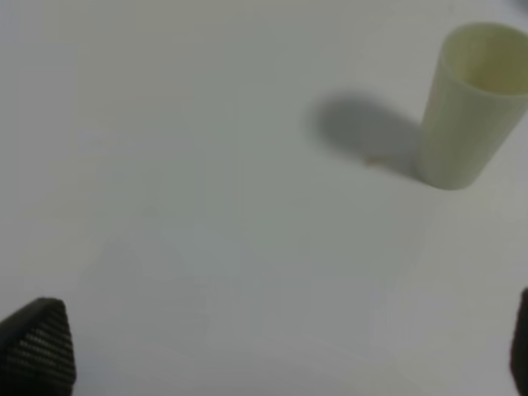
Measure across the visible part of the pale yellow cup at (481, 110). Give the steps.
True size ≈ 11.4 cm
Opposite edges: (461, 187), (503, 26)
Size in the image = sqrt((503 - 461)^2 + (187 - 26)^2) = 166 px
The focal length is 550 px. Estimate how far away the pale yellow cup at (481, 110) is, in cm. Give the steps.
Depth = focal length * true size / size in the image = 550 * 11.4 / 166 = 37.8 cm
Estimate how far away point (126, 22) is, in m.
0.536
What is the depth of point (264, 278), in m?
0.359
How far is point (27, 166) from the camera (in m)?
0.419
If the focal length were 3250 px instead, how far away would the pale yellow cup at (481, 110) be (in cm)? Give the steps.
Depth = focal length * true size / size in the image = 3250 * 11.4 / 166 = 223.2 cm
